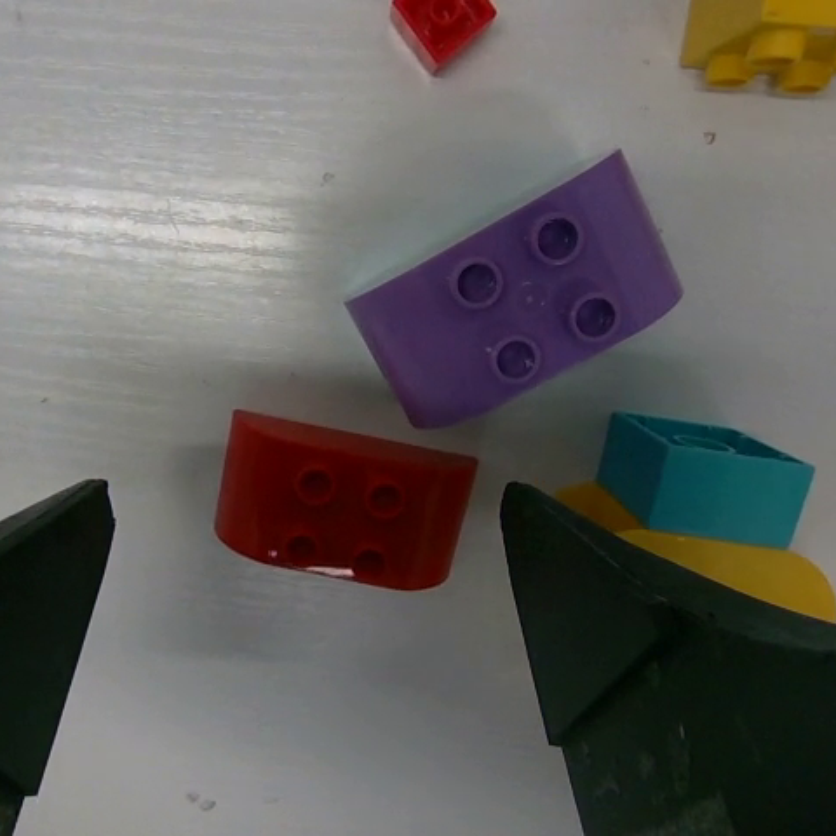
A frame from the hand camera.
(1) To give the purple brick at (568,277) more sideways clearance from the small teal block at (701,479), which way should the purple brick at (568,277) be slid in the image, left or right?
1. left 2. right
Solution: 1
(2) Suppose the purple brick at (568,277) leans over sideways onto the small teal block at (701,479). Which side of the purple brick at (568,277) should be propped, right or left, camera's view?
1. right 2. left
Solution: 1
